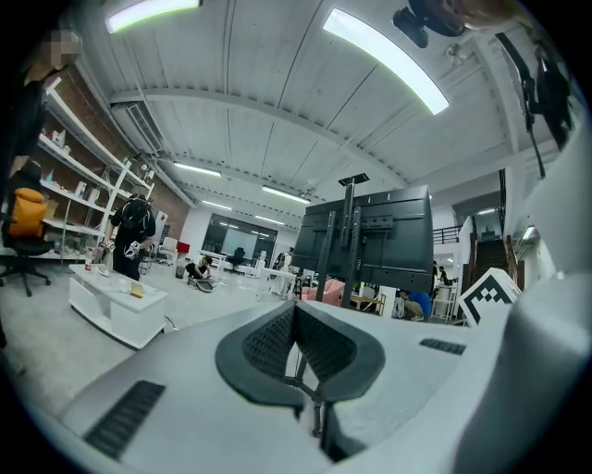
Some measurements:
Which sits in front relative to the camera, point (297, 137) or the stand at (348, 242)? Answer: stand at (348, 242)
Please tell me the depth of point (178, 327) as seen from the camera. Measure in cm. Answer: 115.4
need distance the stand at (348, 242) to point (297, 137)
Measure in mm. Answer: 1899
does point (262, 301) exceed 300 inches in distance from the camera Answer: No.
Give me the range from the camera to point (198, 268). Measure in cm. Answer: 300.4
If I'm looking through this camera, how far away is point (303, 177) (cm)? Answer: 299.2
